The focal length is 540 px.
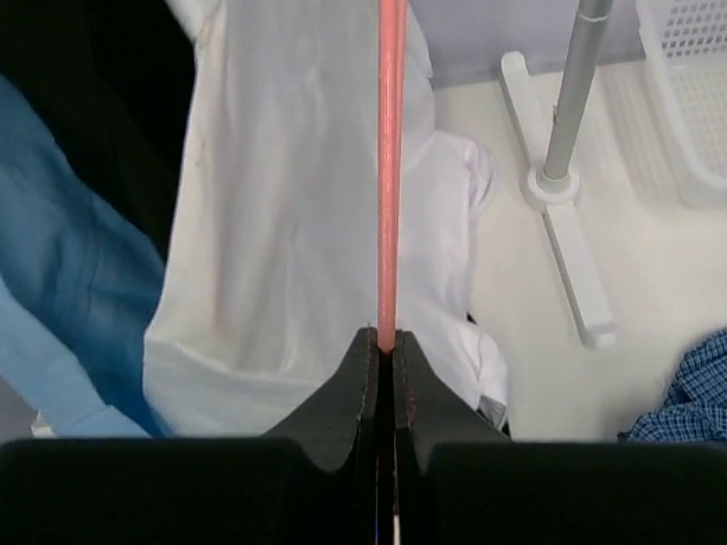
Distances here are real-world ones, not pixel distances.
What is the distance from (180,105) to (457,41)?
44.8cm

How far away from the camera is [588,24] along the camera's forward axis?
0.364m

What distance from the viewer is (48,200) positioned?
301mm

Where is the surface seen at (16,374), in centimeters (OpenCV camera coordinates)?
(-16.2, 4.8, 26.2)

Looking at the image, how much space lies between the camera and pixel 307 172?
283mm

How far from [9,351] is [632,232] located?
55.2cm

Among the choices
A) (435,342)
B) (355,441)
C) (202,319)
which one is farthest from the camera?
(435,342)

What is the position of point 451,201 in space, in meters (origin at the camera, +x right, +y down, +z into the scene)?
(0.092, -0.074, 0.561)

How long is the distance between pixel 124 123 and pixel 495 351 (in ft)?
1.063

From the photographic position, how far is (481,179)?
1.960 ft

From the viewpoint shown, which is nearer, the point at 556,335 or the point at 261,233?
the point at 261,233

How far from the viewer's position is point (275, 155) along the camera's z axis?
0.255 m

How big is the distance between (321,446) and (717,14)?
0.723 metres

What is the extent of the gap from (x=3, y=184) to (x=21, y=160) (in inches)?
0.82

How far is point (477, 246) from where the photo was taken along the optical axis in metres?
0.586

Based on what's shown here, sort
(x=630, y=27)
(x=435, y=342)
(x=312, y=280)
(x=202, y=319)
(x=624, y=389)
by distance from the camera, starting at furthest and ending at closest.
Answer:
(x=630, y=27), (x=624, y=389), (x=435, y=342), (x=312, y=280), (x=202, y=319)

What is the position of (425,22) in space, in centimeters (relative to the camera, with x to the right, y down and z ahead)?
(7.1, -28.4, 61.4)

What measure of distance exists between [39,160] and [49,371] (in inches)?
4.81

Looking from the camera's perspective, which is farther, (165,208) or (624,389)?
(624,389)

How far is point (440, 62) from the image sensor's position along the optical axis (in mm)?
670

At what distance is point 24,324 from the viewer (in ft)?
0.827

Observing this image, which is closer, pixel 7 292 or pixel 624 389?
pixel 7 292

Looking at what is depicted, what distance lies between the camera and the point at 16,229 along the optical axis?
0.929ft
